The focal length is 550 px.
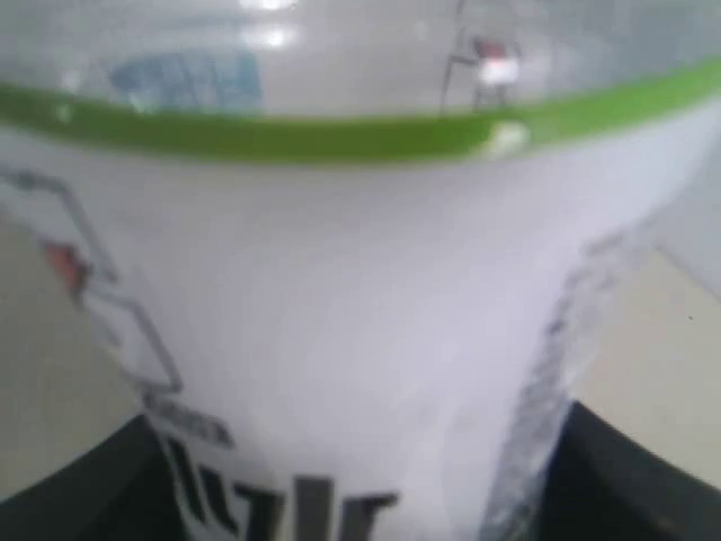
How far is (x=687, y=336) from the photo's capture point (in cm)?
27.1

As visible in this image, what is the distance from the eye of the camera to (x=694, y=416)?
0.776 ft

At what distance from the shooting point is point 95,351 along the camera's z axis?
7.24 inches

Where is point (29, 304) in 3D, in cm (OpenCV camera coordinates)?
(-11.0, 1.9, 18.8)

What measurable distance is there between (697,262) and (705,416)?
98 mm

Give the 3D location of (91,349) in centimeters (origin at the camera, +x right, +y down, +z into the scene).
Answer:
(-8.8, 3.3, 18.4)

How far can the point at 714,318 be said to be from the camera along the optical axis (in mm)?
286

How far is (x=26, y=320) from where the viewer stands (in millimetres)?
184

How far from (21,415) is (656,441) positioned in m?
0.226

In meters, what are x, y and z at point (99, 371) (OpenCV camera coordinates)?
(-0.083, 0.039, 0.179)

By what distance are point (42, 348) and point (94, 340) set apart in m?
0.015

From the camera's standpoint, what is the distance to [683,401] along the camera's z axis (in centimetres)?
24.1

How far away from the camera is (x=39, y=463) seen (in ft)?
0.513

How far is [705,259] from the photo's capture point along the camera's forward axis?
0.981 feet

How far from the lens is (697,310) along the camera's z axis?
11.29 inches

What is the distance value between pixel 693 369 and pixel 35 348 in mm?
269

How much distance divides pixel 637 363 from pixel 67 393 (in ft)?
0.743
